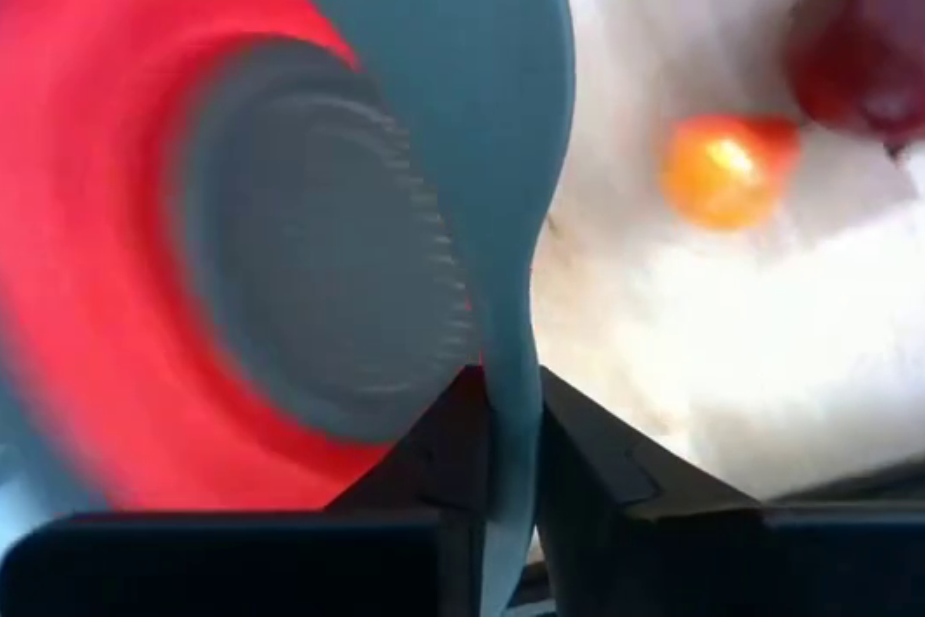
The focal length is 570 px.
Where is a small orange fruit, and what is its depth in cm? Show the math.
Location: (730, 162)
Edge pixels: (662, 173), (789, 173)
Size in the image = 789 - 662 = 127 px
Actual size: about 3.2 cm
Depth = focal length * actual size / size in the image = 570 * 3.2 / 127 = 14.4 cm
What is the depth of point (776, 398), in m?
0.182
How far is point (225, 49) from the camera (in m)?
0.161
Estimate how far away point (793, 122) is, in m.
0.153
